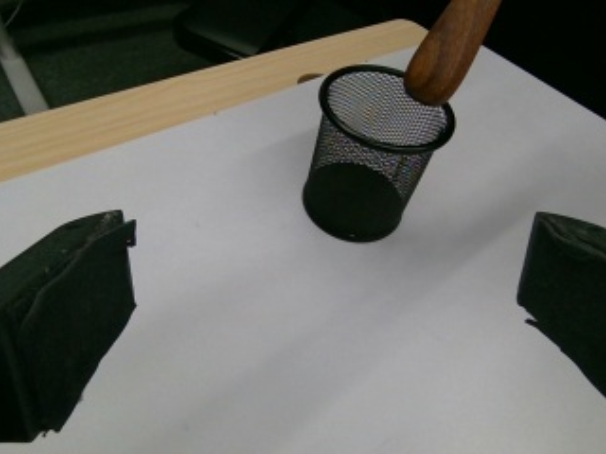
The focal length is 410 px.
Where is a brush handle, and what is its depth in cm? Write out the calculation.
Position in the image: (442, 59)
Endpoints: (426, 34), (473, 58)
Size in pixels = √((473 − 426)² + (58 − 34)²) = 53 px
Actual size ≈ 2.8 cm
Depth = focal length × actual size ÷ size in pixels = 410 × 2.8 ÷ 53 = 21.7 cm
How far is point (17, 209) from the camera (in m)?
0.295
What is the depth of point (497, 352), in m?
0.277
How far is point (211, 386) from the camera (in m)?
0.238
